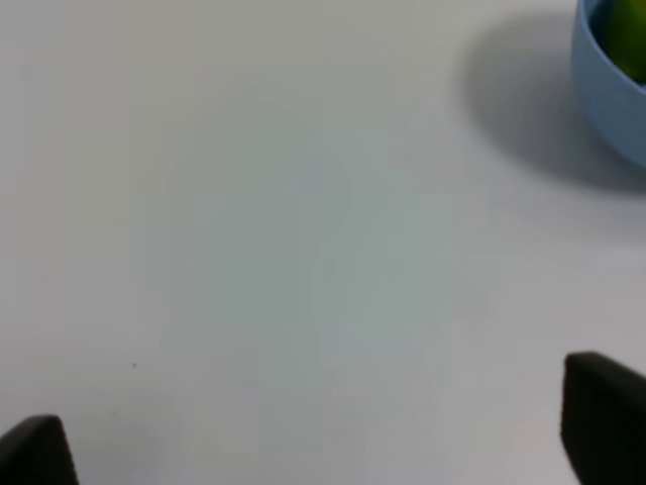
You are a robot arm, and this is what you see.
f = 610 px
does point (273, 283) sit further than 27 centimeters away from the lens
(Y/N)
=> Y
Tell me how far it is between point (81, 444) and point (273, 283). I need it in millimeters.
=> The straight-line distance between point (81, 444) and point (273, 283) is 138 millimeters.
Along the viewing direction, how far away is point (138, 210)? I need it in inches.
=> Point (138, 210) sits 16.3 inches from the camera.
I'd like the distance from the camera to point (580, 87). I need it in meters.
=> The camera is separated from point (580, 87) by 0.404 meters.
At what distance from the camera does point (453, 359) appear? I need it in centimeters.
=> The camera is separated from point (453, 359) by 36.0 centimeters.
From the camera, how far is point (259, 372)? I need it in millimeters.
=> Along the camera's viewing axis, point (259, 372) is 350 millimeters out.
